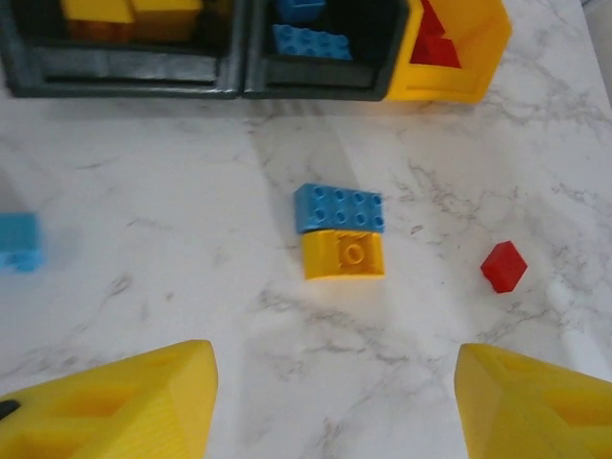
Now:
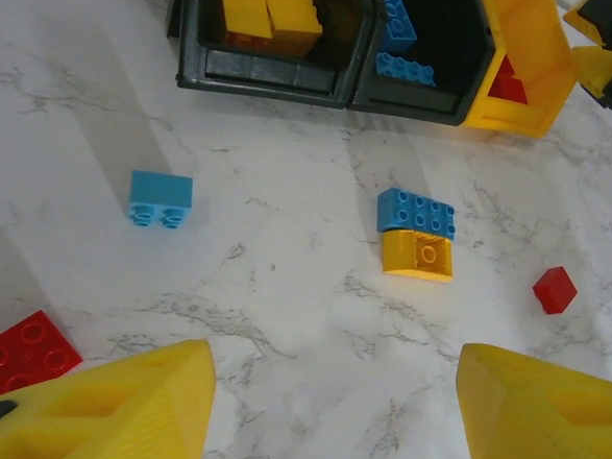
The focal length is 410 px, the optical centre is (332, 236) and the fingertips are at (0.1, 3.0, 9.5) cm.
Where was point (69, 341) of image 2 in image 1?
out of view
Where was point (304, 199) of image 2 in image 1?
[203, 210]
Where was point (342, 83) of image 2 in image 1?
[229, 70]
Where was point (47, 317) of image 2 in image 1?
out of view
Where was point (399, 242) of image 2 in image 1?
[319, 245]
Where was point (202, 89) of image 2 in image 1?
[49, 96]
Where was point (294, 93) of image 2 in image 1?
[169, 88]
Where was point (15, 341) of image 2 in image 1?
out of view
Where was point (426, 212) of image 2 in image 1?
[349, 206]
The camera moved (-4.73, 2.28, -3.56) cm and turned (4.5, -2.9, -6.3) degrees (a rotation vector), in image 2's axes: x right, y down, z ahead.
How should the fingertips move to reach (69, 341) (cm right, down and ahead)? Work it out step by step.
Same point in image 1: out of view, so can't triangulate
Depth by eye ≈ 21.0 cm
Right of the camera ≈ -13.7 cm
Down from the camera ≈ 5.5 cm
From the fingertips = (right, down, depth) - fingertips = (-13.7, 5.5, 21.0) - (0.1, 3.0, 9.5) = (-13.8, 2.5, 11.5) cm
Would closing now pinch that exact spot? no
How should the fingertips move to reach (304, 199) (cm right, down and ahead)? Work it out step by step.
Same point in image 1: (203, 210)
Lens distortion: small
With the camera's turn undone = (203, 210) rotated by (-4.5, 2.9, 6.3) degrees = (228, 230)
Disparity in x = 228 - 304 = -76 px
Pixels from centre = 228 - 332 = -104 px
Depth = (focal length × move right - pixels from centre × move ahead) / disparity = (410 × (-4.73) - (-104) × (-3.56)) / (-76) = (-1939.3 - 370.24) / (-76) = -2309.54 / (-76) = 30.4 cm
Right of the camera = (x - centre x) × depth / focal length = (304 - 332) × 30.4 / 410 = -2.1 cm
Down from the camera = (y - centre y) × depth / focal length = (199 - 236) × 30.4 / 410 = -2.7 cm
From the fingertips = (right, down, depth) - fingertips = (-2.1, -2.7, 30.4) - (0.1, 3.0, 9.5) = (-2.2, -5.7, 20.9) cm
Would closing now pinch that exact spot? no
